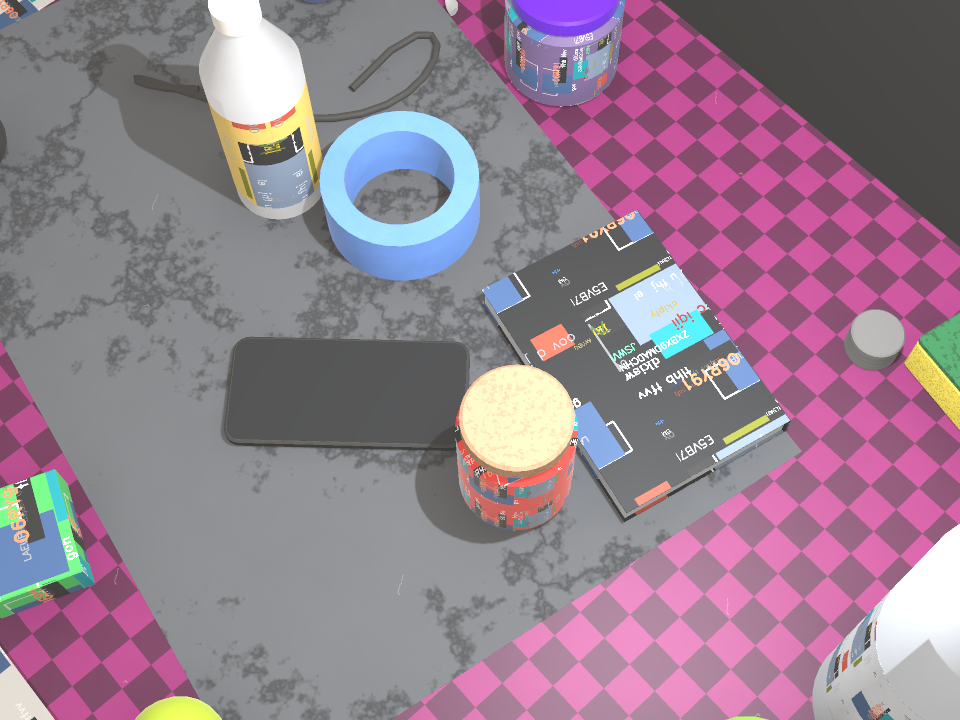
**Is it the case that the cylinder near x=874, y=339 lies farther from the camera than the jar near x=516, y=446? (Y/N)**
Y

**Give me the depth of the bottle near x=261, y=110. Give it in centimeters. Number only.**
85.6

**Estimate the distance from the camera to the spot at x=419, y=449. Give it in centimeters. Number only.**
89.5

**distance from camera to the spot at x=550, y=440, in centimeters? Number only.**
78.3

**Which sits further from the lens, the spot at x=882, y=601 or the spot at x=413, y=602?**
spot at x=413, y=602

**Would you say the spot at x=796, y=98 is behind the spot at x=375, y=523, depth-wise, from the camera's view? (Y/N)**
Y

